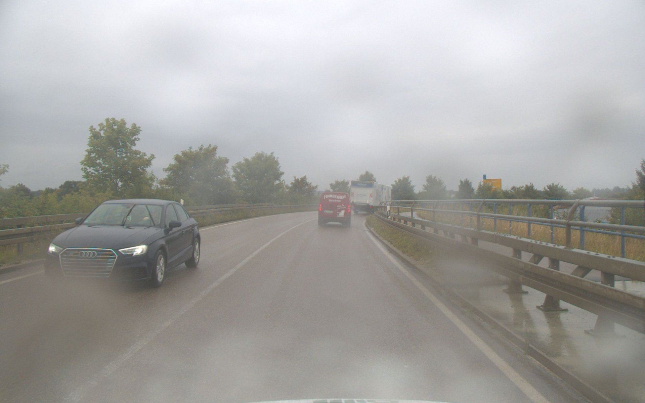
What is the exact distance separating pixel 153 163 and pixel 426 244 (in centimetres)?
1816

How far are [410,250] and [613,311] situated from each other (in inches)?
413

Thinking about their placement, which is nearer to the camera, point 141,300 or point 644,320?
point 644,320

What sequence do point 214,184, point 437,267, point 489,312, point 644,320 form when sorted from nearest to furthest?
point 644,320 < point 489,312 < point 437,267 < point 214,184

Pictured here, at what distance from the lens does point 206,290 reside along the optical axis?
30.0 ft

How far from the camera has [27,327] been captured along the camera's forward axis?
6316 mm

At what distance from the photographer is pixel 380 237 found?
22.7 meters

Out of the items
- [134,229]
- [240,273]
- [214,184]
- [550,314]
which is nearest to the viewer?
[550,314]

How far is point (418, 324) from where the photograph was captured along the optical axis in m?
6.90

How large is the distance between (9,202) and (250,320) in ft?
44.5

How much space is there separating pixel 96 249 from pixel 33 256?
436cm

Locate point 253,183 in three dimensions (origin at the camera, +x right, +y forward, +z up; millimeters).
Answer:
(-7678, 55709, 1454)

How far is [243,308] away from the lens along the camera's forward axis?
7690mm

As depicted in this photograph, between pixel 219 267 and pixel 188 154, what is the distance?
31.3 metres

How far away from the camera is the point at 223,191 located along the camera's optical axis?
4227 centimetres

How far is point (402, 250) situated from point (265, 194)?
40839 millimetres

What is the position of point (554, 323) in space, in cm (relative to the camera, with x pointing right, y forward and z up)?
(271, 647, -143)

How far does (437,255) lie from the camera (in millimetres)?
13437

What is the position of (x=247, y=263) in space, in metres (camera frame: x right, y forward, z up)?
(-1.91, 12.91, -1.48)

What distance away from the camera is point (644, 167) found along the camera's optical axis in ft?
165

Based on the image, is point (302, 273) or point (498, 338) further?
point (302, 273)

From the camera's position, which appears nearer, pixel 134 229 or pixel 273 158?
pixel 134 229

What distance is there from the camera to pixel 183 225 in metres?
10.7
